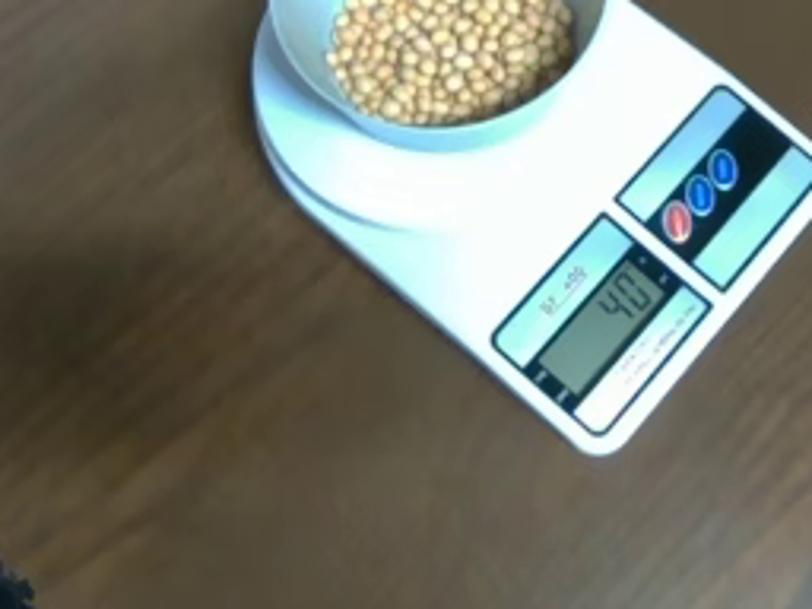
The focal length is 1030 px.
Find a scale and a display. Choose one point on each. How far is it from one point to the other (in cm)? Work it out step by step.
Scale: at (578, 242), depth ≈ 39.6 cm
Display: at (578, 353), depth ≈ 38.6 cm
Difference in the image plane ≈ 4.2 cm
Depth difference = 39.6 − 38.6 = 1.0 cm
Total distance = √(difference in the image plane² + depth difference²) = √(4.2² + 1.0²) = 4.3 cm
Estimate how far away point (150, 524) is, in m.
0.386
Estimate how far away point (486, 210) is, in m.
0.397
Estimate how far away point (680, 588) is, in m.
0.375
